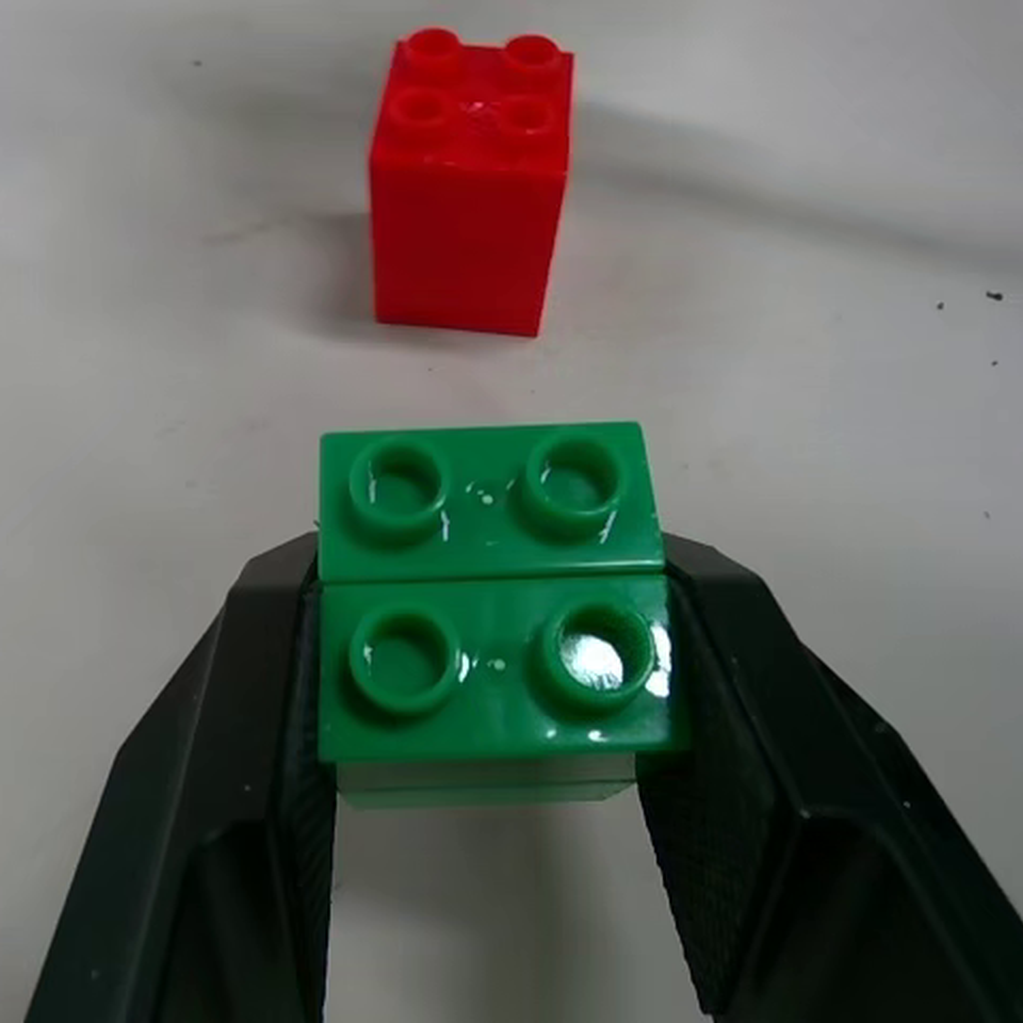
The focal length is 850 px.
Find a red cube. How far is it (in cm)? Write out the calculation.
Location: (472, 184)
Opposite edges: (452, 329), (480, 45)
Apparent size = sqrt((480 - 452)^2 + (329 - 45)^2) = 285 px
Actual size: about 4.4 cm
Distance from the camera = focal length * actual size / apparent size = 850 * 4.4 / 285 = 13.1 cm
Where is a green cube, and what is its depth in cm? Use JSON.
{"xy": [489, 616], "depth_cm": 7.6}
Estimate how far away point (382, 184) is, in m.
0.122
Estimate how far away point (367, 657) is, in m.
0.074
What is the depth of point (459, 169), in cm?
11.9
